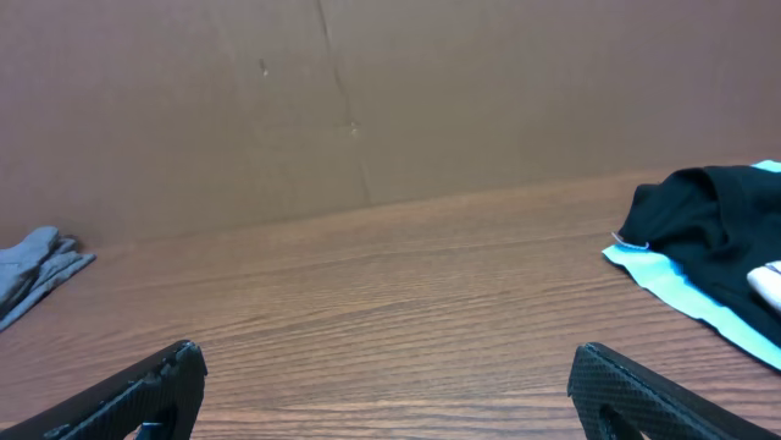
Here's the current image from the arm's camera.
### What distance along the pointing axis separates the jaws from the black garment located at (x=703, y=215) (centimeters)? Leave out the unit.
26.6

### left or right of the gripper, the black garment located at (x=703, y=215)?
right

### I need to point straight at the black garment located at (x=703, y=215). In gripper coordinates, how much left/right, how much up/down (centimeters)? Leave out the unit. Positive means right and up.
29.5, -7.9

